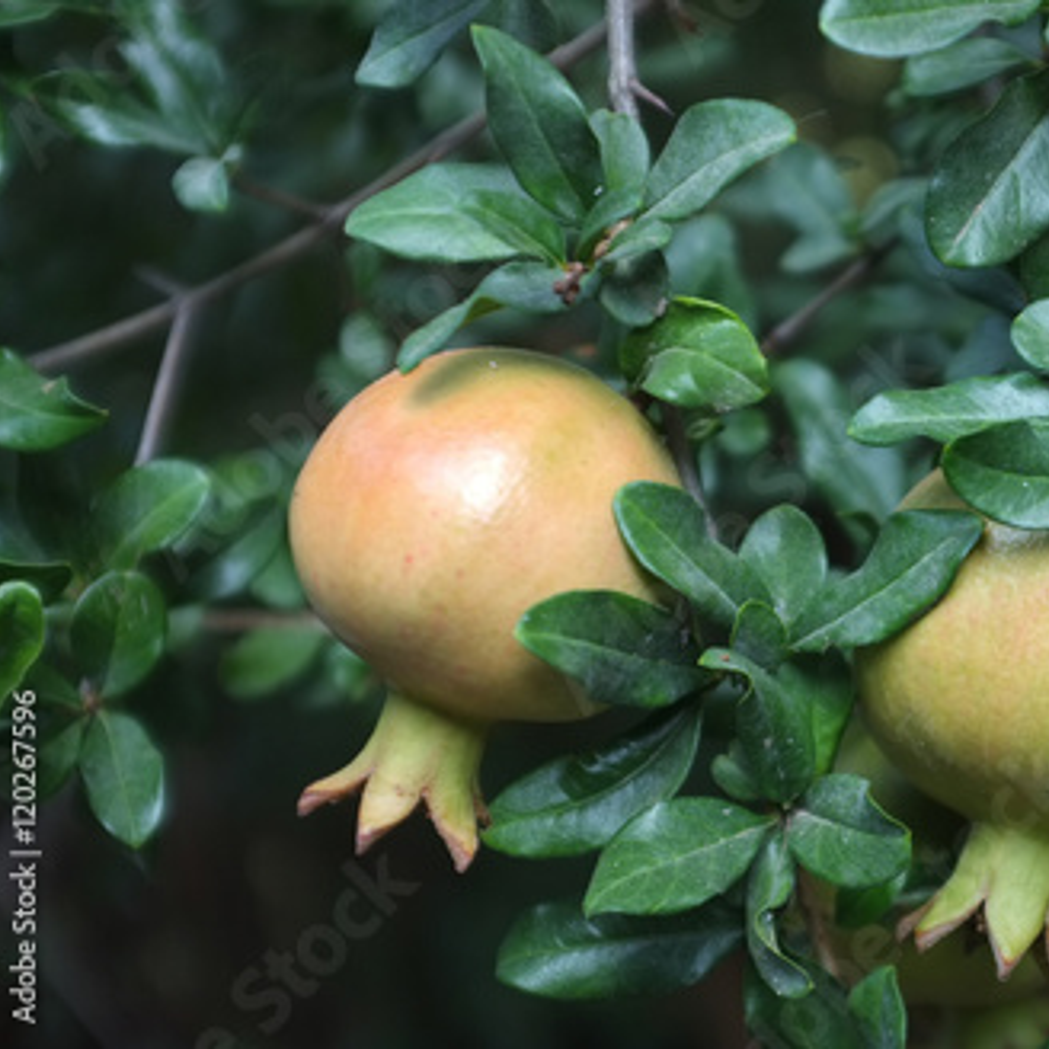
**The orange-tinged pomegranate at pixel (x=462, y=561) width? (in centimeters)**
6

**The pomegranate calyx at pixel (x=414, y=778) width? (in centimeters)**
3

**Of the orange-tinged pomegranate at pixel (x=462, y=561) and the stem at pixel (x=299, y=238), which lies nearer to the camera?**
orange-tinged pomegranate

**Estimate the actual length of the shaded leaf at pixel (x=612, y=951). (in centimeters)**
4

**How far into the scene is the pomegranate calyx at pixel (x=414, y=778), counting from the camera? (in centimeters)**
45

